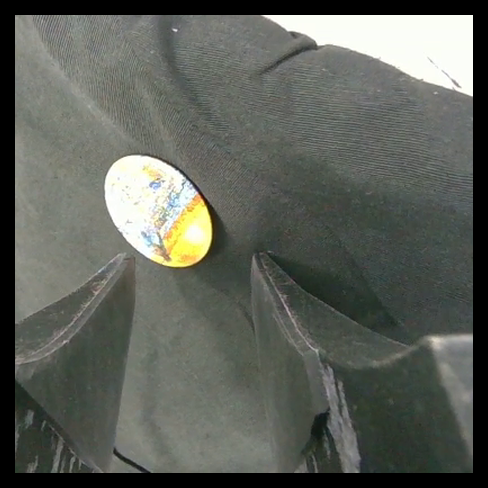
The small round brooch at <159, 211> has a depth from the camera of 16cm.
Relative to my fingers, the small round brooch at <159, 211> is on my left.
